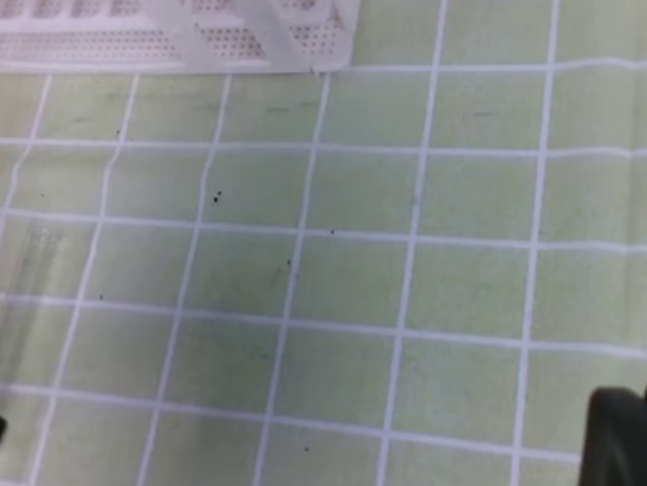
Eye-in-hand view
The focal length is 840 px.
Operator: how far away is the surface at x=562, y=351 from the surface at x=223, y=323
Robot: 13.1 cm
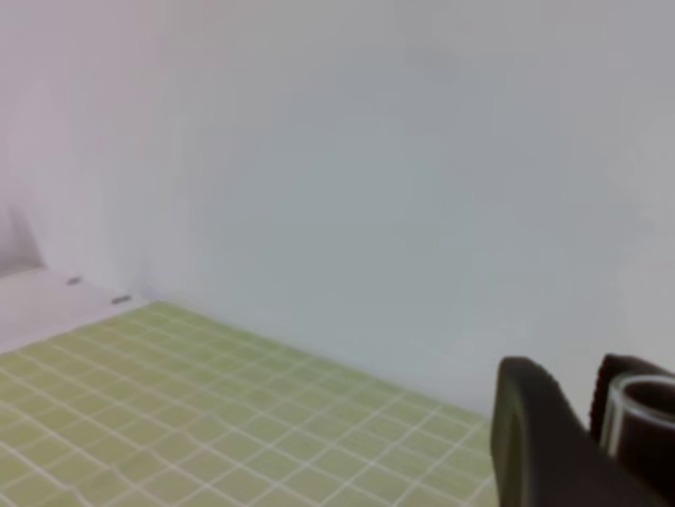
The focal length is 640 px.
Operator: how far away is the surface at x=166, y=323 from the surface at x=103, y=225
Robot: 25.1 cm
